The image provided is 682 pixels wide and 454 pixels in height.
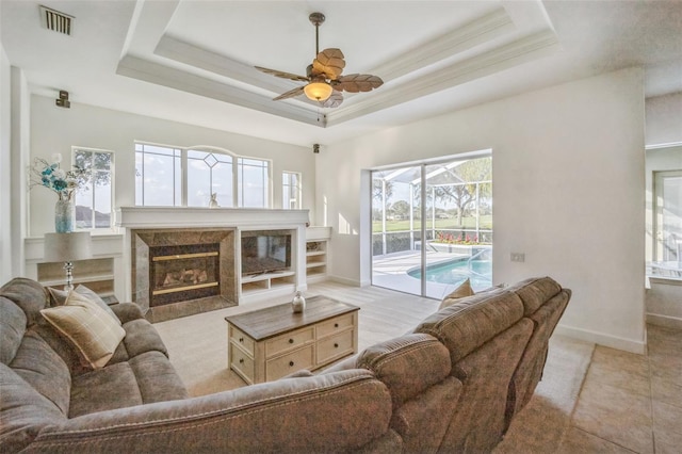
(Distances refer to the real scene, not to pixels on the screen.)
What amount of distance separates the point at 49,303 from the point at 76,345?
0.60 m

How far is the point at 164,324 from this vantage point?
3725 mm

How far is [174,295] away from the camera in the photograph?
4.35 metres

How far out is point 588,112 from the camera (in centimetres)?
313

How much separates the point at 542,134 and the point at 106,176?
5800 millimetres

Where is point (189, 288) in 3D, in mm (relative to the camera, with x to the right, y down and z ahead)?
(-2328, 940, 4430)

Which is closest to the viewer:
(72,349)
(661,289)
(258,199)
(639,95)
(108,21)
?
(72,349)

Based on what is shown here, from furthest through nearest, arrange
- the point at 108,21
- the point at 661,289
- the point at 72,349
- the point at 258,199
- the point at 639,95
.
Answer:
the point at 258,199 > the point at 661,289 > the point at 639,95 > the point at 108,21 > the point at 72,349

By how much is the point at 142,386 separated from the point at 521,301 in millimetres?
2103

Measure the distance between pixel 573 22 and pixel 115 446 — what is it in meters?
3.57

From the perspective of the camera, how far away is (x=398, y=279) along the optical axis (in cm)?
557

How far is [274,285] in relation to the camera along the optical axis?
210 inches

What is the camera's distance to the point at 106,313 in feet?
6.68

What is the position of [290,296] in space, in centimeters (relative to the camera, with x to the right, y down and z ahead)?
(-88, 122, 505)

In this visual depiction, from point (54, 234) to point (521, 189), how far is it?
16.6 feet

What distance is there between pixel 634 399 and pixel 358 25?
383cm

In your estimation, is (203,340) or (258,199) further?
(258,199)

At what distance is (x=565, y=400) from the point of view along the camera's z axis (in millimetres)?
2141

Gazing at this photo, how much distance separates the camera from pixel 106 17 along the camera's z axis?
2.30m

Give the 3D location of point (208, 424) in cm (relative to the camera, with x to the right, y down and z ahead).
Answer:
(-29, 42, 62)

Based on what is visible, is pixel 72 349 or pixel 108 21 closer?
pixel 72 349

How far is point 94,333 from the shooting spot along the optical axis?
181cm

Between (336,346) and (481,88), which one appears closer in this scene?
(336,346)
